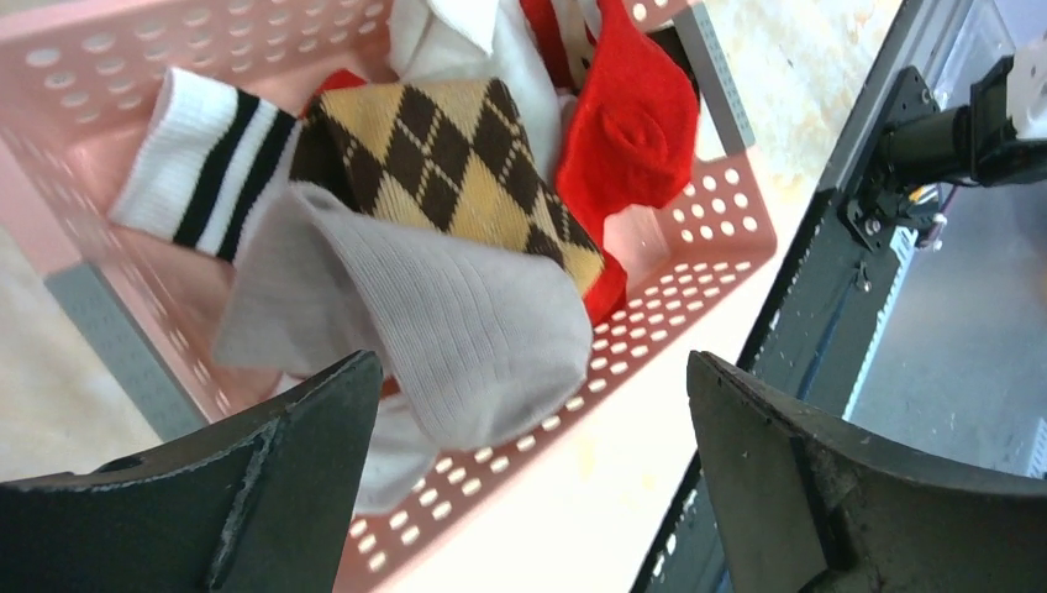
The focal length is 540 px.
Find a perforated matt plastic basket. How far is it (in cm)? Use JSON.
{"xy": [89, 50], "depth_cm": 16.4}
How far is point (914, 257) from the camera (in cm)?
52.3
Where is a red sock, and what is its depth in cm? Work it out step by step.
Location: (626, 161)
Edges: (574, 114), (695, 143)
Apparent size = √((695 − 574)² + (143 − 114)²) = 124 px
Real size ≈ 5.5 cm
Depth = focal length × real size / apparent size = 540 × 5.5 / 124 = 24.0 cm
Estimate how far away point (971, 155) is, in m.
0.424
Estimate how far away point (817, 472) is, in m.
0.080
